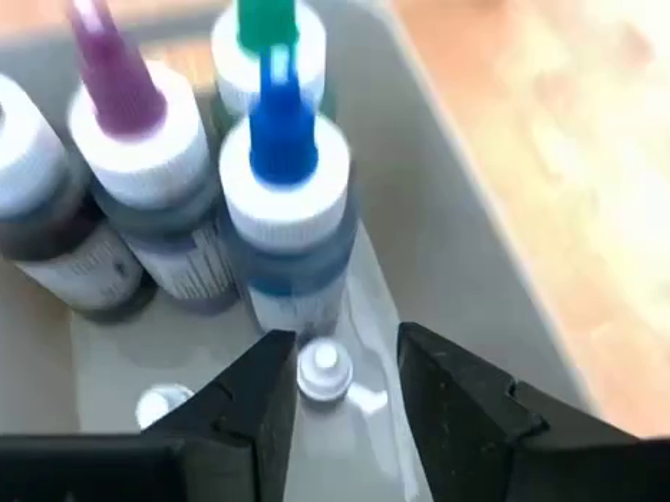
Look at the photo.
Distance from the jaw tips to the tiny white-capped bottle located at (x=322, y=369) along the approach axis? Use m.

0.014

